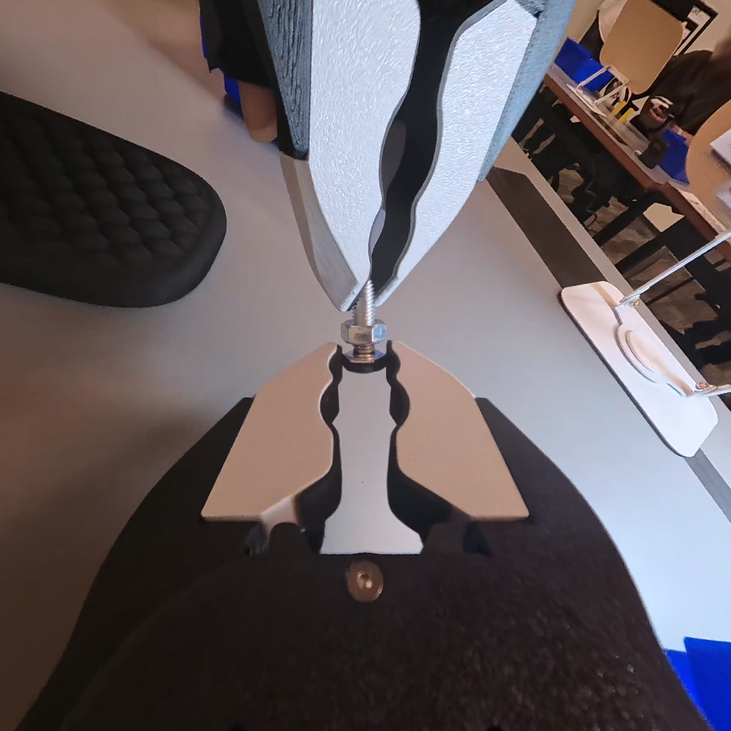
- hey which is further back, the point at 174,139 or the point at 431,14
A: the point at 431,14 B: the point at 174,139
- B
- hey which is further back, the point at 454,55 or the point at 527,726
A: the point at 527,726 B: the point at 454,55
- B
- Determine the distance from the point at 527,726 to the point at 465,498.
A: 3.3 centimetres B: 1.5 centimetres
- A
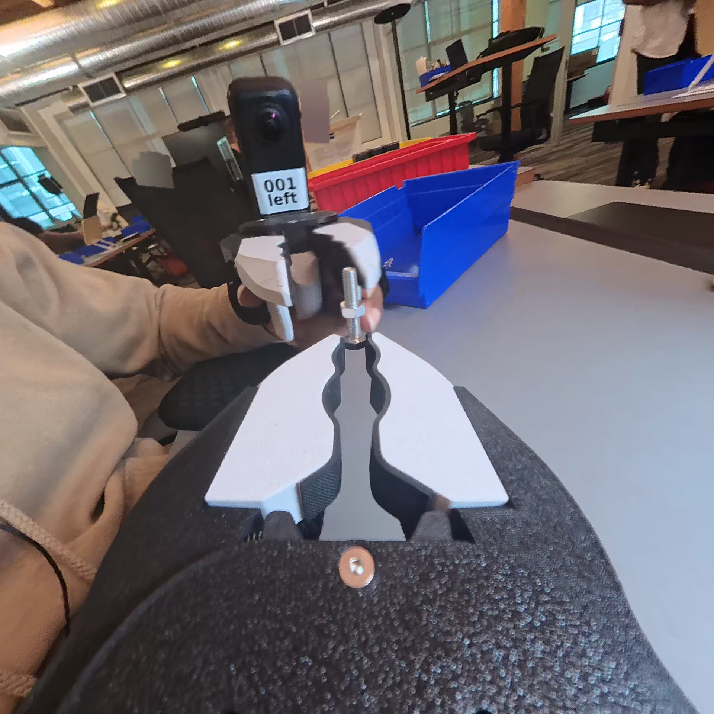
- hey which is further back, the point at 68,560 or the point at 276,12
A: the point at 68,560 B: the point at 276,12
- B
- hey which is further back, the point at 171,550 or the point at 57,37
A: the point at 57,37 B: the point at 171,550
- A
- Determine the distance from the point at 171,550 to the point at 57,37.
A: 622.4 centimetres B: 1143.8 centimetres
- A
